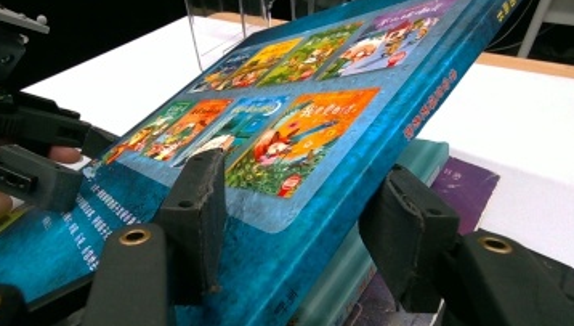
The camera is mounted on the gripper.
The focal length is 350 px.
Which is farther from the spot the photo was taken from, the dark purple book at (x=473, y=191) or the spot at (x=351, y=97)? Answer: The dark purple book at (x=473, y=191).
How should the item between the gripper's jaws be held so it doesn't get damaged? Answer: Grip it firmly but gently, without bending the cover.
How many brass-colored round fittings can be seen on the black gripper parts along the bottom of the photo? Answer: There are two brass-colored fittings.
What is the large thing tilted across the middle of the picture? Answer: a blue book
